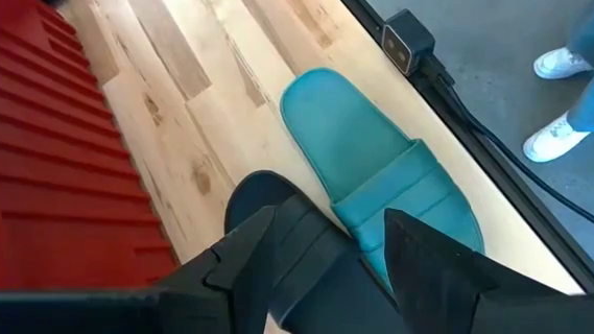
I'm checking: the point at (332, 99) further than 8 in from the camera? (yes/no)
Yes.
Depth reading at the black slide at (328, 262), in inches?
11.4 in.
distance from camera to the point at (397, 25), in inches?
12.3 in.
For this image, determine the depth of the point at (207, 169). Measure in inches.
15.2 in.
